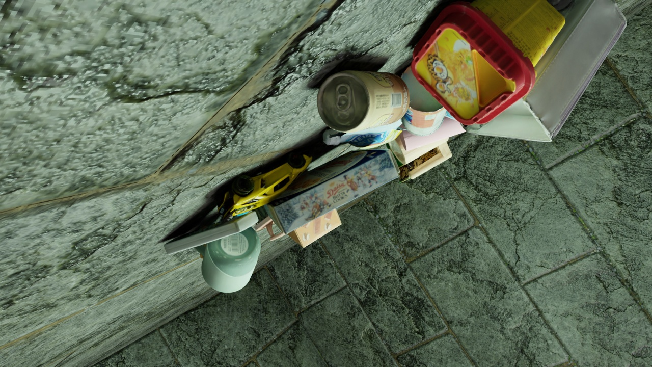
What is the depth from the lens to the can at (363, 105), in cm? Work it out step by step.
Edge pixels: (316, 101), (409, 101)
Physical size across the line of sight ≈ 9.5 cm
Size in the image = 409 - 316 = 93 px
Focal length ≈ 470 px
Distance from the camera = focal length * physical size / size in the image = 470 * 9.5 / 93 = 48.0 cm
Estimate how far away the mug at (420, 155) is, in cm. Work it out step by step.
Edge pixels: (394, 156), (447, 138)
Physical size across the line of sight ≈ 11.7 cm
Size in the image = sqrt((447 - 394)^2 + (156 - 138)^2) = 56 px
Distance from the camera = focal length * physical size / size in the image = 470 * 11.7 / 56 = 98.2 cm
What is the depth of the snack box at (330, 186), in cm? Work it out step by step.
Edge pixels: (269, 216), (392, 154)
Physical size across the line of sight ≈ 21.1 cm
Size in the image = sqrt((392 - 269)^2 + (216 - 154)^2) = 138 px
Distance from the camera = focal length * physical size / size in the image = 470 * 21.1 / 138 = 71.9 cm
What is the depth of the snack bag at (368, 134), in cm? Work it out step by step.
Edge pixels: (322, 141), (401, 130)
Physical size across the line of sight ≈ 11.8 cm
Size in the image = sqrt((401 - 322)^2 + (141 - 130)^2) = 80 px
Distance from the camera = focal length * physical size / size in the image = 470 * 11.8 / 80 = 69.3 cm
